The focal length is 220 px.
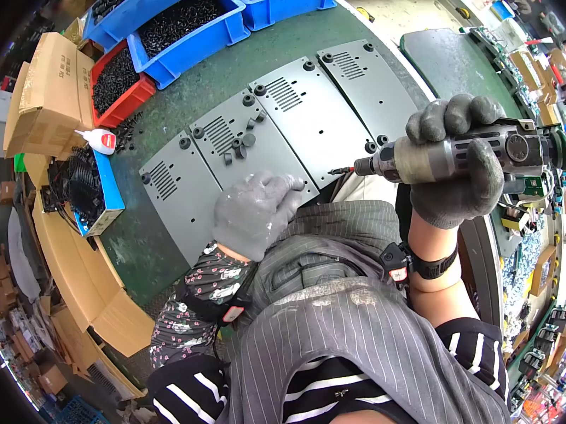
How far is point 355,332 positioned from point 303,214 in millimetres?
323

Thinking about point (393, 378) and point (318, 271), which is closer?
point (393, 378)

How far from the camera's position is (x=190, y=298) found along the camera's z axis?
0.820 feet

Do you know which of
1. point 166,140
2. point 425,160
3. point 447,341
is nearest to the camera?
point 425,160

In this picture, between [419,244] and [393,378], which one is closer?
[393,378]

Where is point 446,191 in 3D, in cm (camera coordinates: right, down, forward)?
(12.7, -1.7, 13.4)

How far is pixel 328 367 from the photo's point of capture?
17.1 centimetres

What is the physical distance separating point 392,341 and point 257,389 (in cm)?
14.7

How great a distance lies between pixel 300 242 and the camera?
405 mm

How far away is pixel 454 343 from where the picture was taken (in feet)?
0.502

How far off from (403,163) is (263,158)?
20.2cm

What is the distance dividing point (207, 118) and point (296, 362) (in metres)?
0.341

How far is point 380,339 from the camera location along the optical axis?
186 mm

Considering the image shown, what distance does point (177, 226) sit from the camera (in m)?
0.315

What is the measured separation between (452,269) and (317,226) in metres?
0.305

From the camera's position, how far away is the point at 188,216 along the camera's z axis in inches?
12.36

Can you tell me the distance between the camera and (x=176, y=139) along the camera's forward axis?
0.309 m

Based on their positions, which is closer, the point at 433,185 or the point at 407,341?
the point at 433,185

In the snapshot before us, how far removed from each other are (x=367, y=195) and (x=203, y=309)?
40.7 cm

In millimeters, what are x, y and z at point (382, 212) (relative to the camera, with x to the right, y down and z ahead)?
(224, 0, 455)

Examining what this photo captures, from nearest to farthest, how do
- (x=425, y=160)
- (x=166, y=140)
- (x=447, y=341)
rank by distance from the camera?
(x=425, y=160)
(x=447, y=341)
(x=166, y=140)

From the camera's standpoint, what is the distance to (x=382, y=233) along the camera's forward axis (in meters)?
0.443

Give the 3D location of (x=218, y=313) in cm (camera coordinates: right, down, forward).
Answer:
(-9.5, 14.6, 28.1)
